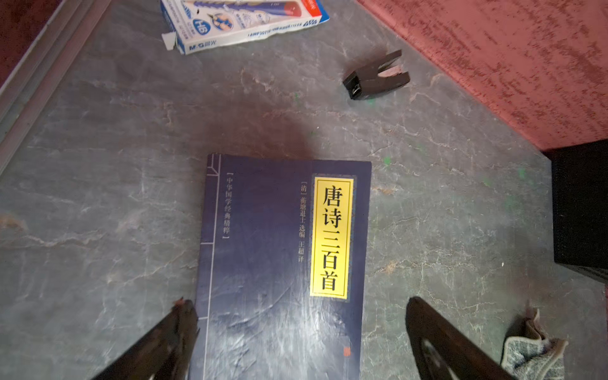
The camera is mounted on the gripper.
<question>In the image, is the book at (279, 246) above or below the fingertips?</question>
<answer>Above.</answer>
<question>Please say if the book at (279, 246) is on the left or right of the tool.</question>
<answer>Left.</answer>
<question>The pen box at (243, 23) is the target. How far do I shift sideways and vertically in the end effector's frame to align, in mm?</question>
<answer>65 millimetres to the left / 135 millimetres up.</answer>
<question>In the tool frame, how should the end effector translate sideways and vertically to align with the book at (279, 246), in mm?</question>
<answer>18 millimetres to the left / 31 millimetres down.</answer>
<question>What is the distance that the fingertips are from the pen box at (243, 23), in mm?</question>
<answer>275 millimetres.</answer>
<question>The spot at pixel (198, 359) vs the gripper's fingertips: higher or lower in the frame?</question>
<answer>Lower.</answer>
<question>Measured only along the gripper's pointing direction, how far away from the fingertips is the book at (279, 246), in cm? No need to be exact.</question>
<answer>7 centimetres.</answer>
